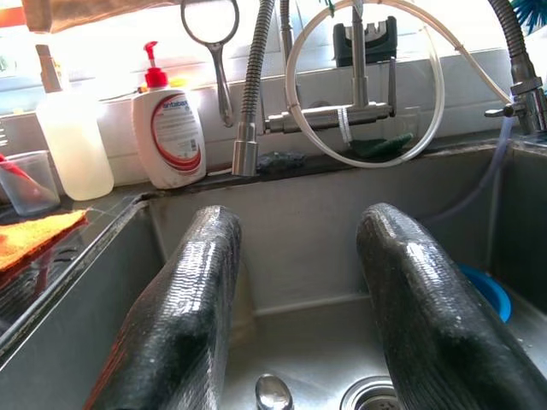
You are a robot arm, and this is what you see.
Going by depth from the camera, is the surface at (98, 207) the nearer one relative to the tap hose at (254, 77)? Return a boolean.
False
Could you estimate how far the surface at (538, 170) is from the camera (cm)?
43.3 cm
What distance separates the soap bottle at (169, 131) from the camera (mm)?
456 mm
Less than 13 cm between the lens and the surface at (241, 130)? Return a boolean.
False
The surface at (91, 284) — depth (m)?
0.305 m
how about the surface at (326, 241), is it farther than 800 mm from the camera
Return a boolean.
False
